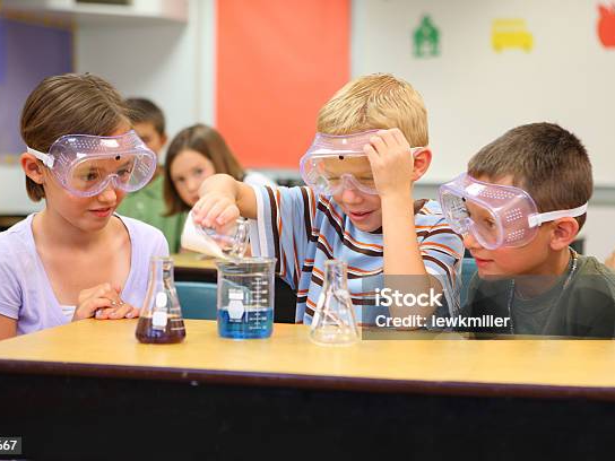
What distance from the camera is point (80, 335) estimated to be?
173cm

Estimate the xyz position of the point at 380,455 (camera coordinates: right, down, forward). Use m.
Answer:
(0.11, 0.35, 1.43)

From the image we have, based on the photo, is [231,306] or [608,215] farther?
[608,215]

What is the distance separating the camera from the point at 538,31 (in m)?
5.79

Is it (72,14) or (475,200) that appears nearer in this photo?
(475,200)

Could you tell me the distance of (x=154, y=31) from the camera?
683 centimetres

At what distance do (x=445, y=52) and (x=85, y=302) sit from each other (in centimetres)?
441

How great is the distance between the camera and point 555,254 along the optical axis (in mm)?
2046

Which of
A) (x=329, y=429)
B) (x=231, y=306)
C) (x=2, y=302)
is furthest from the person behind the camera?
(x=2, y=302)

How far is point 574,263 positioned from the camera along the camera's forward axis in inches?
83.2

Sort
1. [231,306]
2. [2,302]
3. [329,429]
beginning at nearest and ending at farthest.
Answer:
[329,429], [231,306], [2,302]

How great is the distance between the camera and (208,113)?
22.1 feet

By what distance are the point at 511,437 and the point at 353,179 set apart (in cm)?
79

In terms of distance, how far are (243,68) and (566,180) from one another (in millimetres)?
4779

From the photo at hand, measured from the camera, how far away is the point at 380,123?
208cm

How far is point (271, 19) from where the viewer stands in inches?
256

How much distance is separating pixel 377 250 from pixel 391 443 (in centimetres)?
73

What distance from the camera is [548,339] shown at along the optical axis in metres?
1.76

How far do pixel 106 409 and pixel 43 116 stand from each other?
35.6 inches

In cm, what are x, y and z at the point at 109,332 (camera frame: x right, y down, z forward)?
(-38, 20, 177)

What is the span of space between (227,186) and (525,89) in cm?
417

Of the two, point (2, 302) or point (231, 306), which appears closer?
point (231, 306)

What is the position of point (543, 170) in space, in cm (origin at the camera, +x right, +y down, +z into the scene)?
(52, -13, 203)
